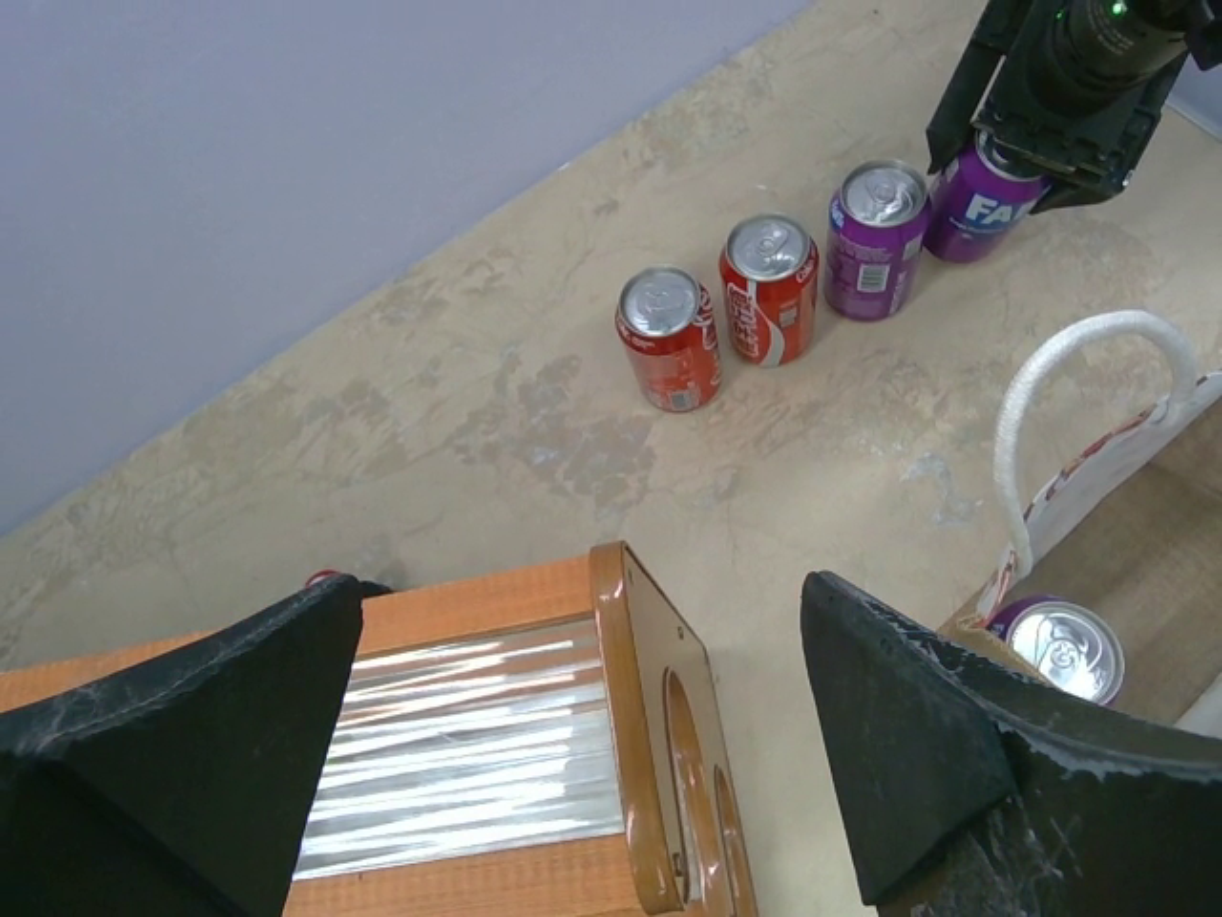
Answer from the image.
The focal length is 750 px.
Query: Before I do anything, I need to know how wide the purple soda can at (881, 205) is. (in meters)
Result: 0.059 meters
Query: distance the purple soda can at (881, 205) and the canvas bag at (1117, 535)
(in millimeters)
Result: 264 millimeters
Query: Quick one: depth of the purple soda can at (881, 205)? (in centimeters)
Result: 47.4 centimeters
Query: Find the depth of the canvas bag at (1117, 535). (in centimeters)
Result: 47.9 centimeters
